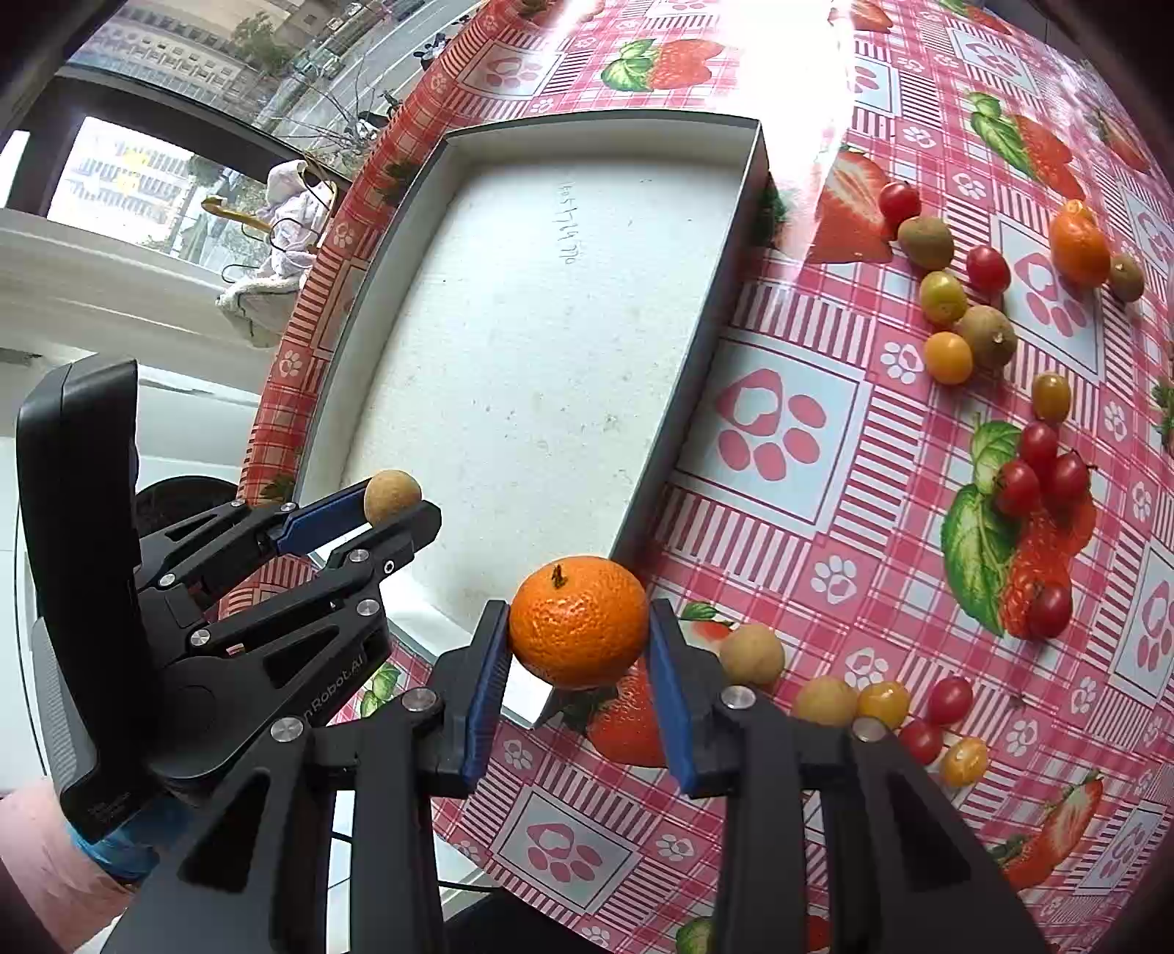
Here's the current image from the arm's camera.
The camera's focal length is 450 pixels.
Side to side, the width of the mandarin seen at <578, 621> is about 0.035 meters.
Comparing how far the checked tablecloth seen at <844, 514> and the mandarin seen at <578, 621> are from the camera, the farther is the checked tablecloth.
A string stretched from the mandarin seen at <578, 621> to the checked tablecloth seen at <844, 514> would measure 0.117 meters.
